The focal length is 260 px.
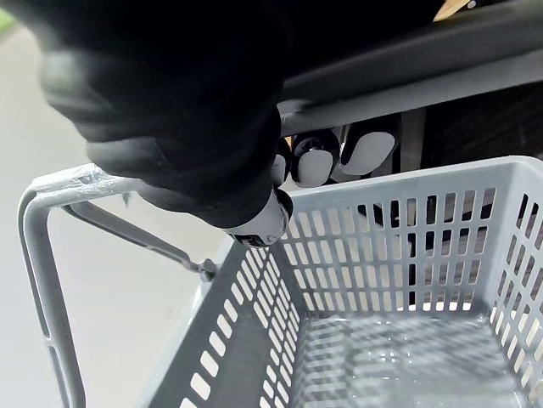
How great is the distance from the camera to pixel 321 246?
306 millimetres

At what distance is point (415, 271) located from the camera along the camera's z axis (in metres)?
0.289

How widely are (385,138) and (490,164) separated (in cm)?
20.9

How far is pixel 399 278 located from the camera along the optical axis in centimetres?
29.6

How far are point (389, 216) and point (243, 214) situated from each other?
217 mm

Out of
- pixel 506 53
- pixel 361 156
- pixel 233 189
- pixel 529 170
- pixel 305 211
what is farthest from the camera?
pixel 305 211

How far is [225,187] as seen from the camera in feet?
0.242

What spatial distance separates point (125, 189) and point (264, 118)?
0.056m

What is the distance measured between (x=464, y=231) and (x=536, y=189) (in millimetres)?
100

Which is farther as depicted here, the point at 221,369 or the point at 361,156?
the point at 221,369

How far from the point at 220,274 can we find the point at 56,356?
13.1cm

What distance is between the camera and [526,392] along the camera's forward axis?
0.707 feet

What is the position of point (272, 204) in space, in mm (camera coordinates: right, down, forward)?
(3, -3, 97)

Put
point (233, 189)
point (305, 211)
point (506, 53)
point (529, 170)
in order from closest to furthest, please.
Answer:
1. point (506, 53)
2. point (233, 189)
3. point (529, 170)
4. point (305, 211)

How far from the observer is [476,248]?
0.880 ft

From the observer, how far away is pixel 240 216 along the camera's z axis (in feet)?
0.299

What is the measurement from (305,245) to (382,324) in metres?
0.143

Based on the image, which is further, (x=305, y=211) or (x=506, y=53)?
(x=305, y=211)

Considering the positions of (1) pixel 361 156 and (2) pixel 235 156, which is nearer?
(2) pixel 235 156

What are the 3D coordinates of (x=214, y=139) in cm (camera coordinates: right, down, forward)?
(-1.2, -1.7, 6.0)

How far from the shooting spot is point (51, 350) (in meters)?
0.122

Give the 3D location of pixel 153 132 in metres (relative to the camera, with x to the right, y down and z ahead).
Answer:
(-0.023, -0.017, 0.054)

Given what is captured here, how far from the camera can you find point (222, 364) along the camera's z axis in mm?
216
